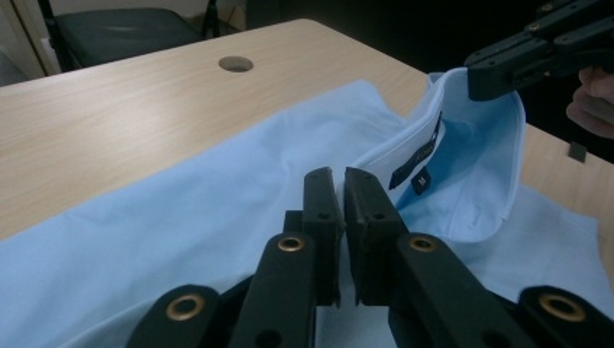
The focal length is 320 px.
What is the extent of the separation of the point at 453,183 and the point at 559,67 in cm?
9.5

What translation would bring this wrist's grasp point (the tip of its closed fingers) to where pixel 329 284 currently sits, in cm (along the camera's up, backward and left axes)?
(-2.1, 3.3, 0.4)

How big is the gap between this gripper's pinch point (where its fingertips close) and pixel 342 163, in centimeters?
21.8

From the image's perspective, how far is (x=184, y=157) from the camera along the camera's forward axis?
30.6 centimetres

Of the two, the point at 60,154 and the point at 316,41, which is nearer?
the point at 60,154

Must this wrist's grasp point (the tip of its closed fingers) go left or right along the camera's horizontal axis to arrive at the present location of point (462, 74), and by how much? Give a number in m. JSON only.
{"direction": "right", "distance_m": 0.080}

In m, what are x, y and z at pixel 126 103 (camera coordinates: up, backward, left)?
(0.079, -0.351, 0.203)

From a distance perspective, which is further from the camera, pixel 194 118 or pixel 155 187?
pixel 194 118

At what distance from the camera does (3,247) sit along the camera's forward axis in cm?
21.3

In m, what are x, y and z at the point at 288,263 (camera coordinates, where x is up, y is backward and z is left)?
(-0.018, -0.065, 0.004)

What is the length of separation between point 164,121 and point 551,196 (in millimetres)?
439

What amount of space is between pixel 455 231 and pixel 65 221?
0.290m

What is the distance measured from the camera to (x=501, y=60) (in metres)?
0.172

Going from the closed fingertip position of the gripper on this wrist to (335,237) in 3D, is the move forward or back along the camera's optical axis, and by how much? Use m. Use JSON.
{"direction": "back", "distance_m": 0.035}

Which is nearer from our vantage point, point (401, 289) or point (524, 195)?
point (401, 289)

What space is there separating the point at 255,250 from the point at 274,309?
0.195m

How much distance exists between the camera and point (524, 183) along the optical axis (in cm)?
36.2

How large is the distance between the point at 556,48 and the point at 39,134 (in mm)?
412

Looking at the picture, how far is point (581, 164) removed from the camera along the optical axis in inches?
16.04

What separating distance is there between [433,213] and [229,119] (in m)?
0.240

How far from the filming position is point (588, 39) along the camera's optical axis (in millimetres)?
161

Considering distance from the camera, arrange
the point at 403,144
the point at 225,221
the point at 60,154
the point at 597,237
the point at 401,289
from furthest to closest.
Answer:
the point at 597,237 > the point at 60,154 > the point at 225,221 > the point at 403,144 > the point at 401,289

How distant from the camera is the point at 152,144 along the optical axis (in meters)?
0.313

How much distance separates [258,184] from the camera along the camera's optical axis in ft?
0.940

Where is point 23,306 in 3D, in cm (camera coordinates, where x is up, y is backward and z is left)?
(-8.2, -19.5, 17.7)

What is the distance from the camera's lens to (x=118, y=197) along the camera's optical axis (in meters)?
0.254

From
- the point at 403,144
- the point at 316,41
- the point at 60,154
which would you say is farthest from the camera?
the point at 316,41
